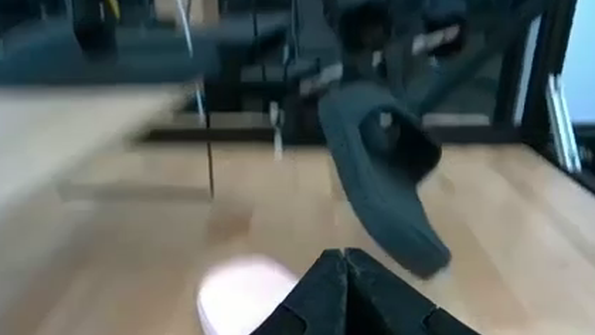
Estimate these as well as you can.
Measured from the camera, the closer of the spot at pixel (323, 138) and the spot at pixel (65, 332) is the spot at pixel (65, 332).
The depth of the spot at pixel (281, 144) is 750 millimeters.
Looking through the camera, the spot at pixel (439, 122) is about 776 millimeters away.
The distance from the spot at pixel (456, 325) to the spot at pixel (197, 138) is 743 millimeters.
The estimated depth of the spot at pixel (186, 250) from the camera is 454 millimeters.
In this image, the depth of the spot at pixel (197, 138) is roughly 780 millimeters.
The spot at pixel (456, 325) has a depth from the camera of 66 millimeters.
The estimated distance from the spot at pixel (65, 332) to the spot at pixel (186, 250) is 137 millimeters.
